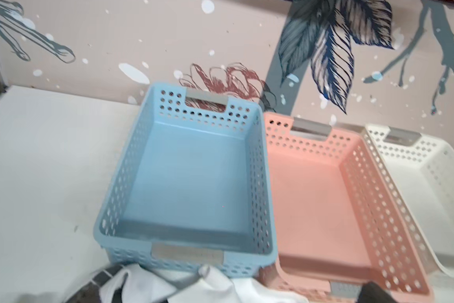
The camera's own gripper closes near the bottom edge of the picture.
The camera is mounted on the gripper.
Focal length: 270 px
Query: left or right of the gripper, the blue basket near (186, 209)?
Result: Left for the blue basket near (186, 209).
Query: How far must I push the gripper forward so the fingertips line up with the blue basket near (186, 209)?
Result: 10.5 inches more.
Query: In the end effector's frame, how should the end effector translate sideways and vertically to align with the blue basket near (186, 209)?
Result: It's 2.4 inches left and 7.3 inches down in the gripper's frame.
